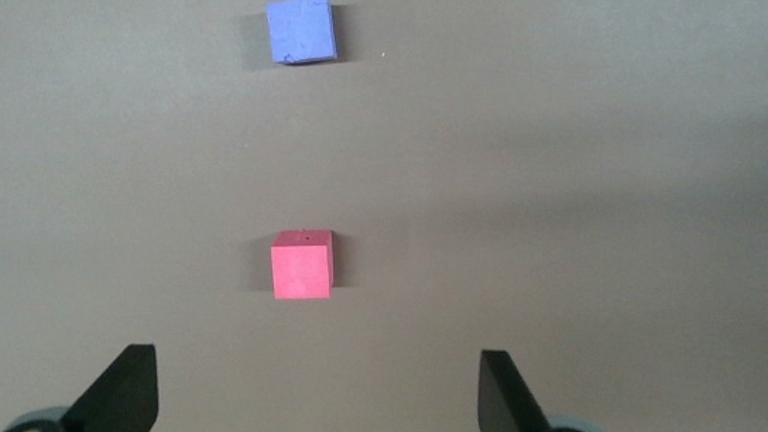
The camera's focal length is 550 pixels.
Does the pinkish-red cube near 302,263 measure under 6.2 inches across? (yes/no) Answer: yes
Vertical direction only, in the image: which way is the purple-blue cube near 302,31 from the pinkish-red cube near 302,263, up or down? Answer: up
